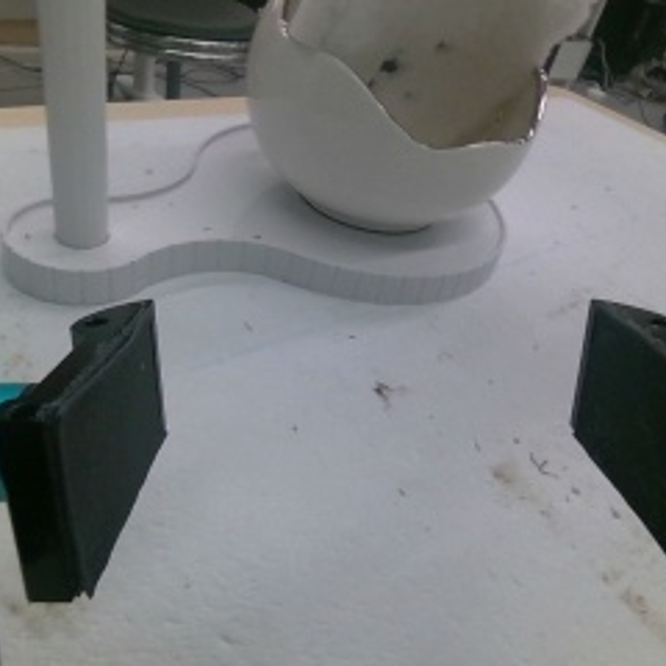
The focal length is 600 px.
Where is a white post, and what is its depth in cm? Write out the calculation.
Pixel: (81, 145)
Edge pixels: (47, 125), (103, 123)
Span in pixels = sqrt((103 - 47)**2 + (125 - 123)**2) = 56 px
Actual span ~ 1.9 cm
Distance from the camera = focal length * actual span / span in pixels = 600 * 1.9 / 56 = 20.4 cm
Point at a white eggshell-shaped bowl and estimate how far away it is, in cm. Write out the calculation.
Pixel: (387, 184)
Edge pixels: (247, 94), (518, 166)
Span in pixels = sqrt((518 - 247)**2 + (166 - 94)**2) = 280 px
Actual span ~ 12.2 cm
Distance from the camera = focal length * actual span / span in pixels = 600 * 12.2 / 280 = 26.1 cm
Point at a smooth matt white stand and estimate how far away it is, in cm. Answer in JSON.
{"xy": [76, 265], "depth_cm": 22.6}
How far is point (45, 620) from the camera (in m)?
0.14
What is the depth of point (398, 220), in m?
0.27
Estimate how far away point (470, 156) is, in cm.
24.3
